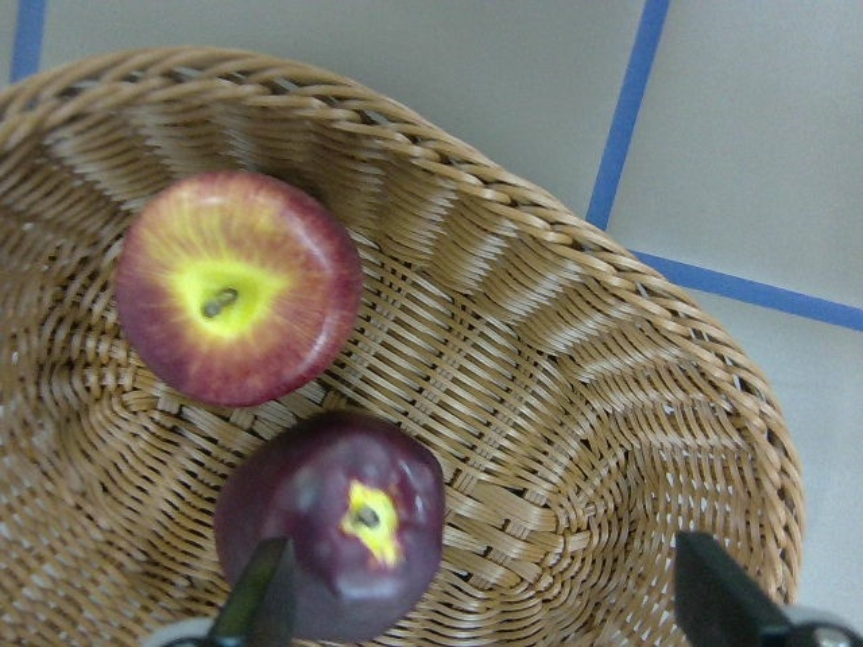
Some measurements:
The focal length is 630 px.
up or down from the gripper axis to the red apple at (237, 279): Up
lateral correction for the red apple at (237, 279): Left
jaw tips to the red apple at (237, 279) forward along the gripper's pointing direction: 3.0 cm
